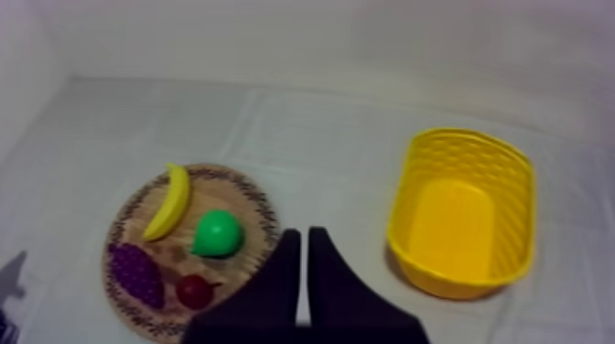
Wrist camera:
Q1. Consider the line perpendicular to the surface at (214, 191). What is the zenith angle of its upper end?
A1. ~8 deg.

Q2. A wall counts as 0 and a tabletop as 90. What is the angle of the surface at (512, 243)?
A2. ~13 deg.

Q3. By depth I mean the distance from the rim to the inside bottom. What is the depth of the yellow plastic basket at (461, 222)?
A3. ~10 centimetres.

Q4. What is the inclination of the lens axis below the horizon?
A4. ~53 deg.

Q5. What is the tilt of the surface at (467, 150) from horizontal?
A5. ~84 deg.

